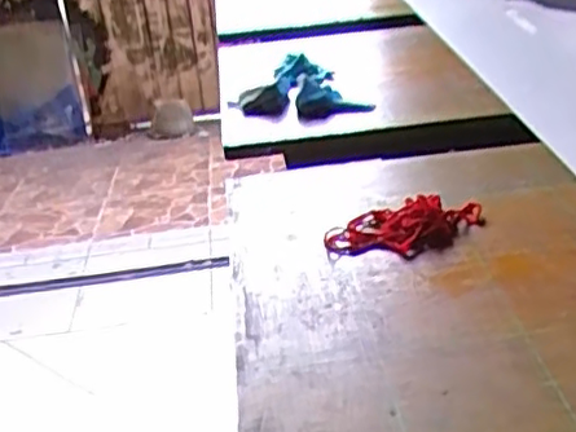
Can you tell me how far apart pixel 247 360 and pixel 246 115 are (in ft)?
1.56

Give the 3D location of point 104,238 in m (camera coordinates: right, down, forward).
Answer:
(-0.610, 0.075, 2.526)

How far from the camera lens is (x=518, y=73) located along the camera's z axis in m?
0.90

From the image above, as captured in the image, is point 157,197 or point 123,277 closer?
point 123,277

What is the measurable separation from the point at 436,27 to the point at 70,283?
1.46m

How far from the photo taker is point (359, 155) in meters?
0.84

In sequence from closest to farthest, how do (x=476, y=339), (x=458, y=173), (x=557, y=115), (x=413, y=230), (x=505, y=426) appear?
1. (x=505, y=426)
2. (x=476, y=339)
3. (x=413, y=230)
4. (x=458, y=173)
5. (x=557, y=115)

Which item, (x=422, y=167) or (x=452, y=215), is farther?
(x=422, y=167)

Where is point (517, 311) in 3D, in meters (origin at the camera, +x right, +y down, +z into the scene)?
(0.163, 0.068, 0.528)

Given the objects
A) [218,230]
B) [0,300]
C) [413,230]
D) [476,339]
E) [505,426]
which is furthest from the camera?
[218,230]

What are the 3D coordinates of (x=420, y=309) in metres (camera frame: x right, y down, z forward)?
(0.096, 0.068, 0.543)

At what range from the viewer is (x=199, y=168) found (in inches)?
115.68

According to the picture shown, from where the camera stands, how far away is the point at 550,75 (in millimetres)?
884

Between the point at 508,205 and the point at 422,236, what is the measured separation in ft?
0.31

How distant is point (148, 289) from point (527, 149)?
1.61 metres

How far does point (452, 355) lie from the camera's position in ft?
1.62

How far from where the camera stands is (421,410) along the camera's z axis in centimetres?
45.2

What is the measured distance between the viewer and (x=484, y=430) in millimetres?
430

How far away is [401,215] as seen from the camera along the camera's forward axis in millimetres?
635

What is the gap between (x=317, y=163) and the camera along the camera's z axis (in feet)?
2.71

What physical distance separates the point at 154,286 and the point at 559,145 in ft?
5.37

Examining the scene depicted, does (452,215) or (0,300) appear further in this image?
(0,300)

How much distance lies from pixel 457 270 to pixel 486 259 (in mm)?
28
